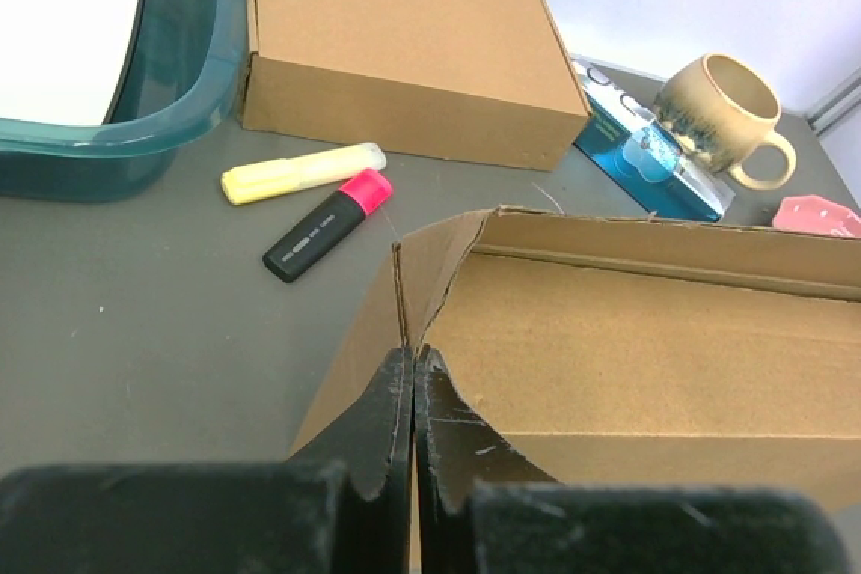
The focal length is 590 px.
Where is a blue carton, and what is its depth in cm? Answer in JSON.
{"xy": [625, 140], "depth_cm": 51.3}
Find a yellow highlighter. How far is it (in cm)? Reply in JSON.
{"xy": [249, 183], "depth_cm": 36.9}
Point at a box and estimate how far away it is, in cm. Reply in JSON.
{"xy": [404, 45], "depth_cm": 41.8}
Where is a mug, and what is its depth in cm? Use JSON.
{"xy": [715, 106], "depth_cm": 49.7}
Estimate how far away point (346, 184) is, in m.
0.397
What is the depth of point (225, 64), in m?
0.319
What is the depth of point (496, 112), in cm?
43.4
